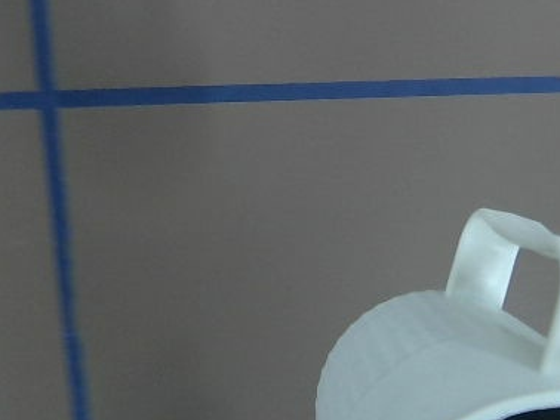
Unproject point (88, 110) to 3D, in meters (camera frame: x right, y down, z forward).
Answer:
(-0.109, -0.057, 0.392)

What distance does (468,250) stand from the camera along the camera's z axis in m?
0.210

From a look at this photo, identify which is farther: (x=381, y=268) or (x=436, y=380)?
(x=381, y=268)

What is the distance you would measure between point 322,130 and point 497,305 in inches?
8.79

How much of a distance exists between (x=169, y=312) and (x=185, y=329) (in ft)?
0.046

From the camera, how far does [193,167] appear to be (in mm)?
401

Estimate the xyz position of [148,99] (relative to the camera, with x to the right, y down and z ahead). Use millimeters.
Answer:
(-75, -63, 393)

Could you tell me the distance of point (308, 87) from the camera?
0.398m

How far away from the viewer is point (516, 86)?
40.7 centimetres

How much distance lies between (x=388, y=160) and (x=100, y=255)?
7.02 inches

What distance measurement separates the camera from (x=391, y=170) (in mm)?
409

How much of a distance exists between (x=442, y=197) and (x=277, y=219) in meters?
0.100

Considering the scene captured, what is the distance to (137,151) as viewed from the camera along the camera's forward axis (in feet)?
1.303

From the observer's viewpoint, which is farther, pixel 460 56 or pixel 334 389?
pixel 460 56

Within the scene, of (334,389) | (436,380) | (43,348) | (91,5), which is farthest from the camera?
(43,348)

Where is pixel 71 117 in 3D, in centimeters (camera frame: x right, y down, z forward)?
(-11.8, -5.3, 39.2)

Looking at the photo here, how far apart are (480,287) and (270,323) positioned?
234 mm

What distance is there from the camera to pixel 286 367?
423 millimetres

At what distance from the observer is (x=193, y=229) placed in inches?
16.00

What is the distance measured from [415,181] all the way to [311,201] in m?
0.064

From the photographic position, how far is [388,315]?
0.184 meters

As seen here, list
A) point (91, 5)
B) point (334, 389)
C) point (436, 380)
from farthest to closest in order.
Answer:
point (91, 5)
point (334, 389)
point (436, 380)

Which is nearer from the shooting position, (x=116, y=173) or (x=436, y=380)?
(x=436, y=380)
